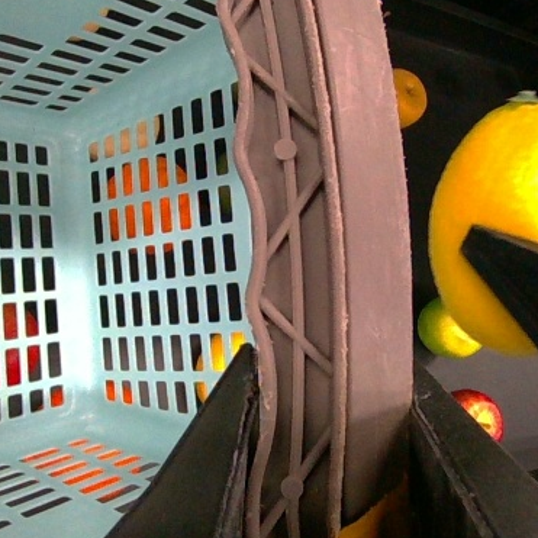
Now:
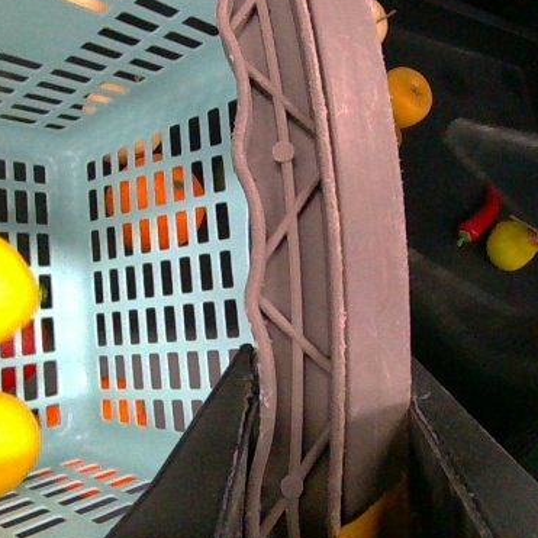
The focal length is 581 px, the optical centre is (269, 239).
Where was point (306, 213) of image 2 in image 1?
moved
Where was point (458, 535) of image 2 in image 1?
on the gripper
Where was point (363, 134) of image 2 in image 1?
moved
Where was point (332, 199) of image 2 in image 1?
moved
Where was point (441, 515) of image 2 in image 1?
on the gripper
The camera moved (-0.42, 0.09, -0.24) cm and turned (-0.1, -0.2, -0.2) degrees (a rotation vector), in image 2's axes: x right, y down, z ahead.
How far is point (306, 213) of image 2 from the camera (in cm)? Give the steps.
In image 1: it moved, so can't triangulate
Depth by eye ≈ 8.2 cm
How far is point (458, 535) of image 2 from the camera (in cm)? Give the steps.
In image 1: it moves with the camera, so can't triangulate
Depth by eye ≈ 6.9 cm
